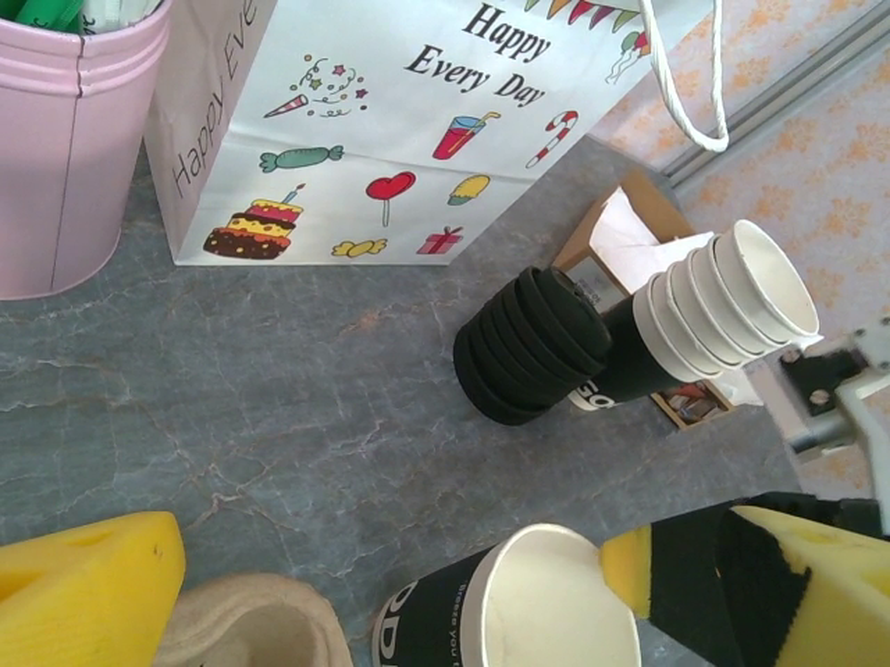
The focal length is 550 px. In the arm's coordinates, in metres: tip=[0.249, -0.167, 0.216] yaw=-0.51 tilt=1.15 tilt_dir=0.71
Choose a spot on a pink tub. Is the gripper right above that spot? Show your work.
Pink tub: at (75, 93)
Going straight down, the gripper lands at: (213, 611)
Gap right in the picture ~ -0.092 m
Gap up in the picture ~ 0.135 m
Picture right, in the arm's axes = (cos(yaw), sin(yaw)) = (cos(-0.51), sin(-0.51)) = (0.873, -0.488)
Picture up, in the arm's axes = (-sin(yaw), cos(yaw)) = (0.488, 0.873)
Move = gap right * picture right + gap up * picture up = -0.092 * (0.873, -0.488) + 0.135 * (0.488, 0.873) = (-0.014, 0.163) m
New position = tip + move = (0.249, -0.167) + (-0.014, 0.163) = (0.235, -0.004) m
Length of the move = sqrt((-0.014)**2 + 0.163**2) = 0.164 m
Lined up (within 0.02 m)? 0.164 >= 0.02, so no
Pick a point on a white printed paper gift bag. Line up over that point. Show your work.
White printed paper gift bag: at (323, 131)
Going straight down, the gripper lands at: (213, 611)
Gap right in the picture ~ -0.008 m, ignoring height (the point only appears right of the landing spot because of the viewpoint)
Gap up in the picture ~ 0.196 m
Picture right, in the arm's axes = (cos(yaw), sin(yaw)) = (cos(-0.51), sin(-0.51)) = (0.873, -0.488)
Picture up, in the arm's axes = (-sin(yaw), cos(yaw)) = (0.488, 0.873)
Move = gap right * picture right + gap up * picture up = -0.008 * (0.873, -0.488) + 0.196 * (0.488, 0.873) = (0.089, 0.175) m
New position = tip + move = (0.249, -0.167) + (0.089, 0.175) = (0.338, 0.008) m
Length of the move = sqrt(0.089**2 + 0.175**2) = 0.196 m
Lined up before the move (within 0.02 m)? 0.196 >= 0.02, so no
